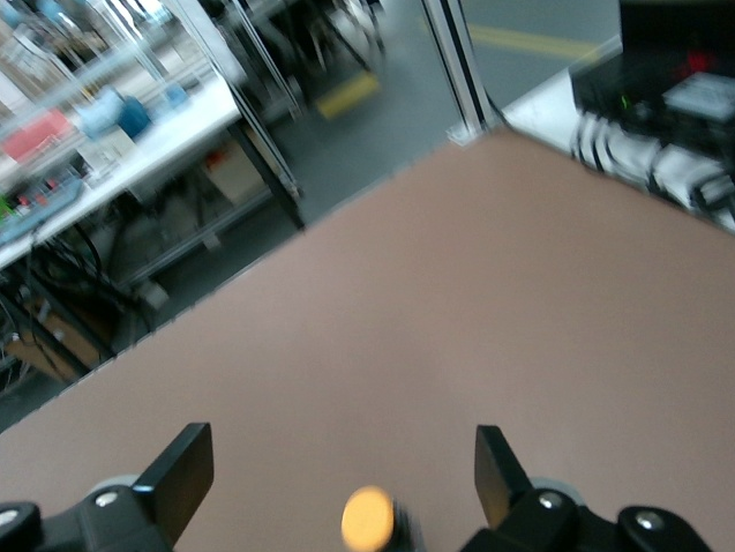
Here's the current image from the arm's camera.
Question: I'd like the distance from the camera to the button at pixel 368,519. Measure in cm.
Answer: The button at pixel 368,519 sits about 29.7 centimeters away.

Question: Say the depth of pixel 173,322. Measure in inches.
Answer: 28.3 inches from the camera.

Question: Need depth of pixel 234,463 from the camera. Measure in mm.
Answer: Around 476 millimeters.

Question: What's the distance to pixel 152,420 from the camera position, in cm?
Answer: Maybe 58.1 centimeters.

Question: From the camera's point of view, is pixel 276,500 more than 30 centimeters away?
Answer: yes

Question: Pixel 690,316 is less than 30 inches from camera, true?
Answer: yes

